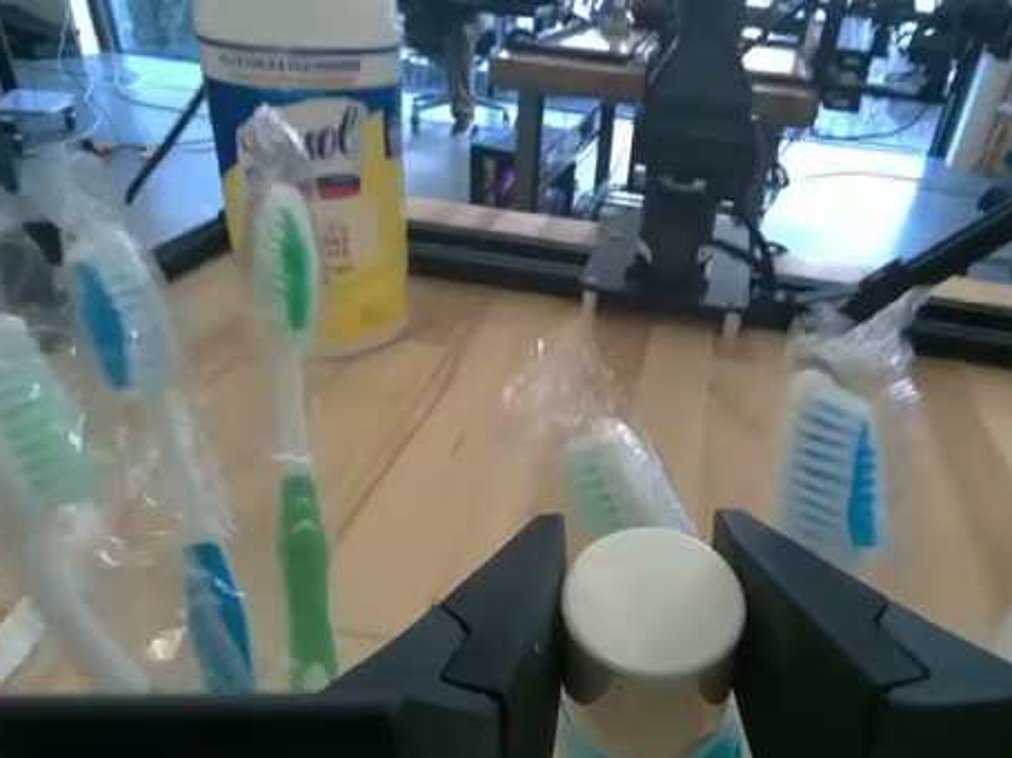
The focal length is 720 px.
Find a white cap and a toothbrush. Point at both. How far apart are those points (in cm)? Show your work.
White cap: pixel (655, 607), depth ≈ 8.7 cm
Toothbrush: pixel (121, 310), depth ≈ 12.5 cm
Offset across the image ≈ 9.9 cm
Depth offset = 12.5 - 8.7 = 3.8 cm
Straight-line distance = √(offset across the image² + depth offset²) = √(9.9² + 3.8²) = 10.6 cm
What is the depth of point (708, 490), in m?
0.380
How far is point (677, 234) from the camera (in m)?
0.531
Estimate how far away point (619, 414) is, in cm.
43.6
